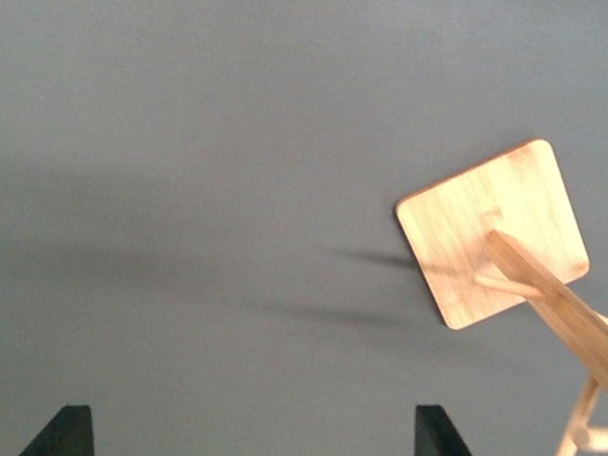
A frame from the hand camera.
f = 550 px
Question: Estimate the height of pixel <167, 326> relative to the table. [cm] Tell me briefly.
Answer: It's 0.0 cm up.

